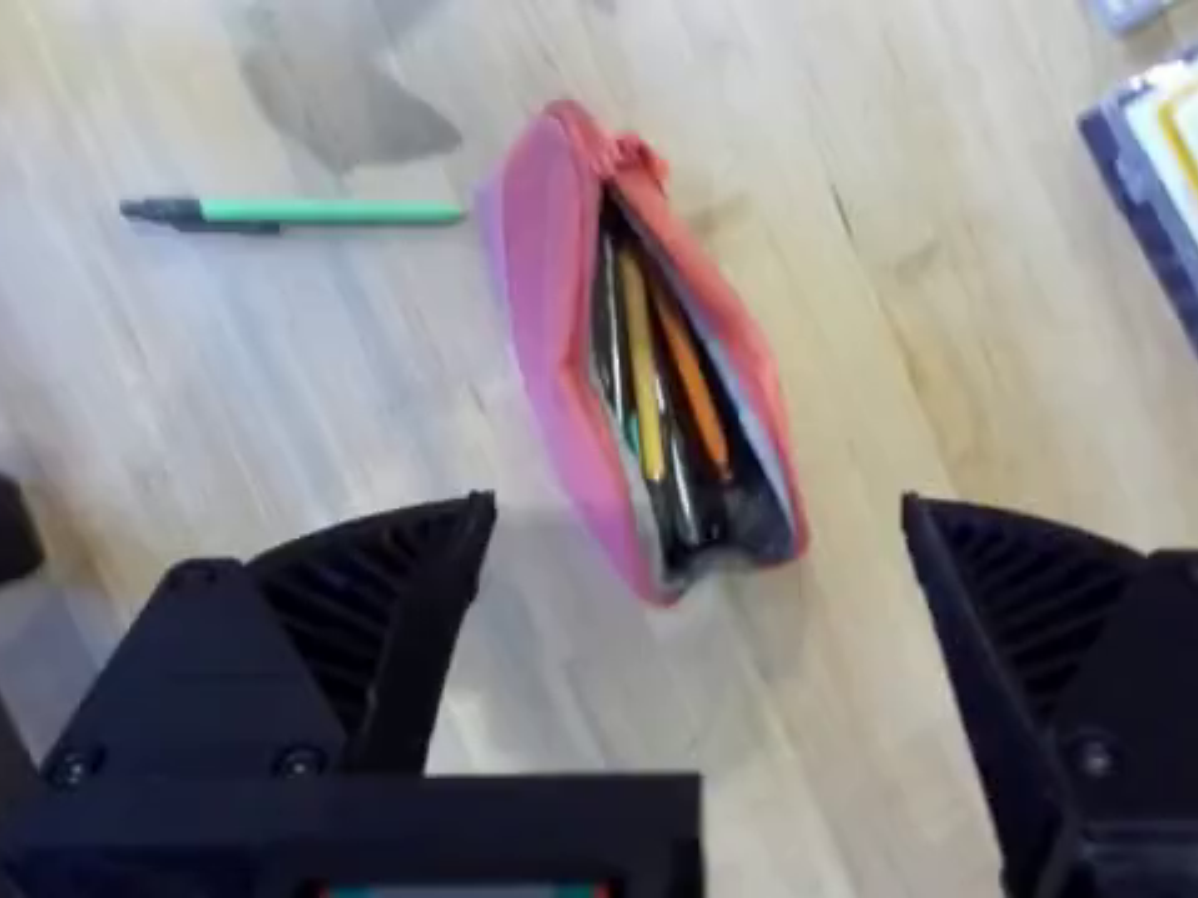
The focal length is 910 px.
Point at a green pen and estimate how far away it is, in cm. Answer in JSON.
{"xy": [225, 215], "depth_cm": 41.4}
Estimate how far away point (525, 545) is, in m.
0.449
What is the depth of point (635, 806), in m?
0.098
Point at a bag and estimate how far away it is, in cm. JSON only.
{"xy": [637, 337], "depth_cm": 42.3}
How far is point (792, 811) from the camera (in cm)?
47.7
